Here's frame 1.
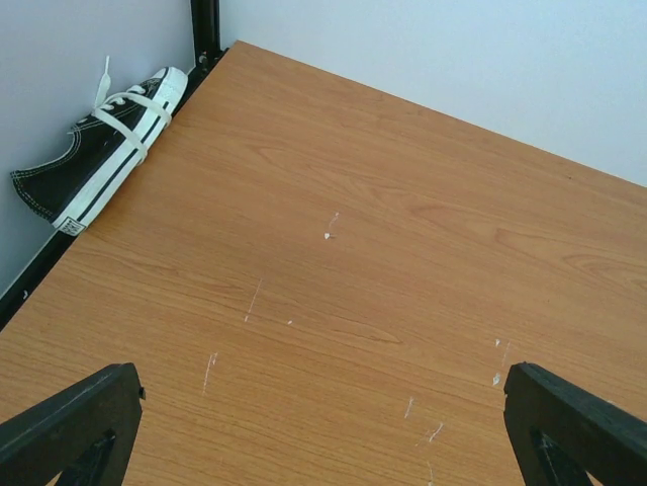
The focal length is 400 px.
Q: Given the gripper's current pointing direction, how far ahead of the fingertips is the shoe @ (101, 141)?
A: ~324 mm
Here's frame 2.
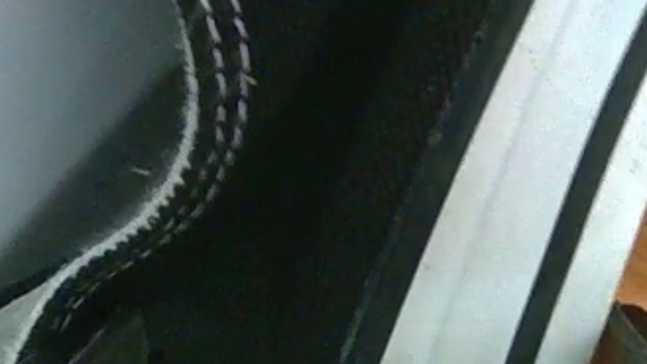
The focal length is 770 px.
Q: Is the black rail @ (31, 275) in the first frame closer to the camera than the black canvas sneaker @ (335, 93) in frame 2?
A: no
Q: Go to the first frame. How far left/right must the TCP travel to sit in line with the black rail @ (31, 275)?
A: 276 mm left
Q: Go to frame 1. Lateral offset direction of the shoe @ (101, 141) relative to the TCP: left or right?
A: left
